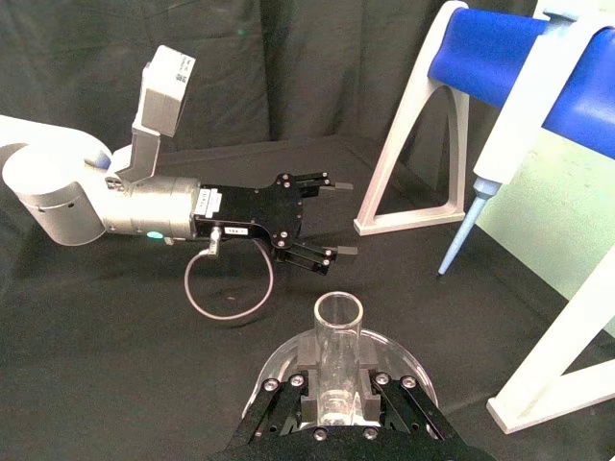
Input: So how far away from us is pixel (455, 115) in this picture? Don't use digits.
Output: Forty-five centimetres.
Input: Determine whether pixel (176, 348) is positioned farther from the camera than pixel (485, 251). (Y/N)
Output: N.
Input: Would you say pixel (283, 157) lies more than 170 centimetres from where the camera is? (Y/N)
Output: N.
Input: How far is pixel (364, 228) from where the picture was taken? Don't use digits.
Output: Fifty-one centimetres.
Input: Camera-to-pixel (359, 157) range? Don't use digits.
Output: Seventy-two centimetres.
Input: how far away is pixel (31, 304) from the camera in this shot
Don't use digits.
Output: Forty centimetres.
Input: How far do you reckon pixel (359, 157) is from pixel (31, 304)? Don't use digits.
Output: Fifty-five centimetres.
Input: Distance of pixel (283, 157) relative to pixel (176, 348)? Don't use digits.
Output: Forty-four centimetres.
